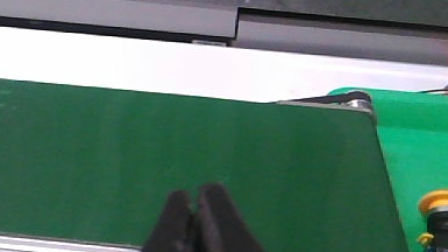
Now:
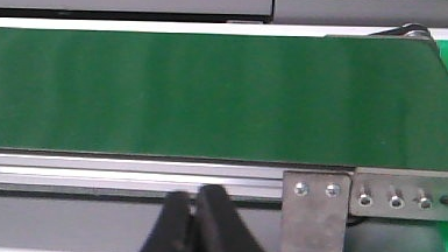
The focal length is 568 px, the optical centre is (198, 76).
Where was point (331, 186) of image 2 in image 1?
out of view
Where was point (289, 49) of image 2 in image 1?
[245, 117]
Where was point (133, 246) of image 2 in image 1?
out of view
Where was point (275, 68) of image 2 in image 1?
[231, 141]
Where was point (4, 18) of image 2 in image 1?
out of view
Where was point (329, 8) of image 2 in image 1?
[288, 37]
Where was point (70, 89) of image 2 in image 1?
[46, 160]
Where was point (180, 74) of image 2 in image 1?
[147, 145]
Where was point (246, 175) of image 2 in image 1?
out of view
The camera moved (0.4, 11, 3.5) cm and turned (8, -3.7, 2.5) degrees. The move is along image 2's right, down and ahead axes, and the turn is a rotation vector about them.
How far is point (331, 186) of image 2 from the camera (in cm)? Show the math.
Same point in image 1: out of view, so can't triangulate
Depth ≈ 28.7 cm
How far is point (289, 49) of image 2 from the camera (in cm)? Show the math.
Same point in image 1: (245, 117)
Lens distortion: small
With the camera's turn undone = (245, 117) rotated by (-8, 3.7, -2.5) degrees = (287, 196)
Shift in y = 196 - 49 = 147 px
Pixels from centre = 196 - 76 = 120 px
Depth = (focal length · move down - pixels from centre · move ahead) / shift = (568 · 11 - 120 · 3.5) / 147 = (6248 - 420) / 147 = 5828 / 147 = 39.6 cm
